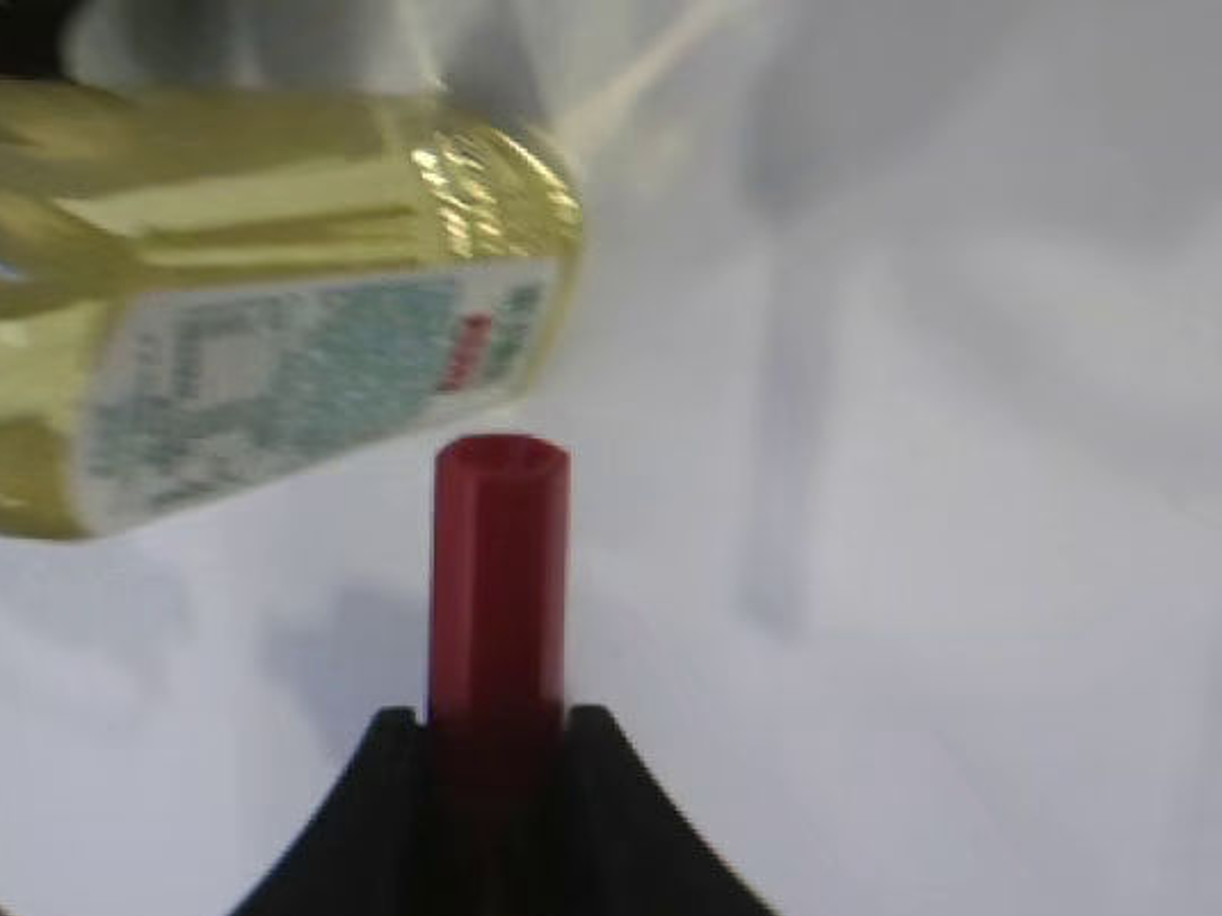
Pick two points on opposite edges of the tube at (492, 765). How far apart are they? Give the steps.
Real span ≈ 1.1 cm
Opposite edges: (432, 764), (550, 767)
Span in the image = √((550 − 432)² + (767 − 764)²) = 118 px
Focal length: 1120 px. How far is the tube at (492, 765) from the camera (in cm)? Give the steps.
Distance = focal length × real span ÷ span in the image = 1120 × 1.1 ÷ 118 = 10.4 cm
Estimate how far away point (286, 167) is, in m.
0.189
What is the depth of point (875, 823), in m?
0.242
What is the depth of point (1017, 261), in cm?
19.4
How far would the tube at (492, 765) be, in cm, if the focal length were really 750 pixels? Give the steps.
Distance = focal length × real span ÷ span in the image = 750 × 1.1 ÷ 118 = 7.0 cm
